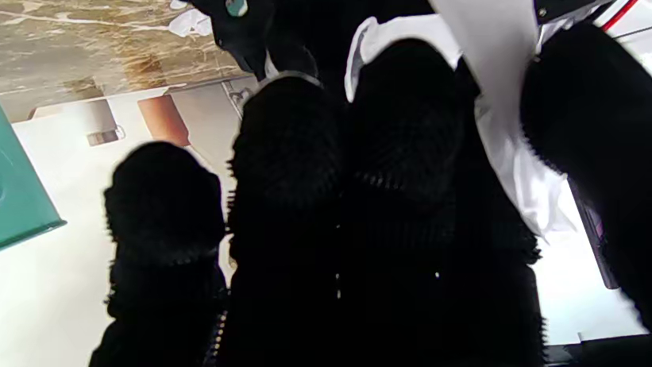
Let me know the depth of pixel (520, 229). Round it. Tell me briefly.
Maybe 10 cm.
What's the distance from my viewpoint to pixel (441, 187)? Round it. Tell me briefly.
Around 8 cm.
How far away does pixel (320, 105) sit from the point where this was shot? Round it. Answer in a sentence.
The camera is 8 cm from pixel (320, 105).
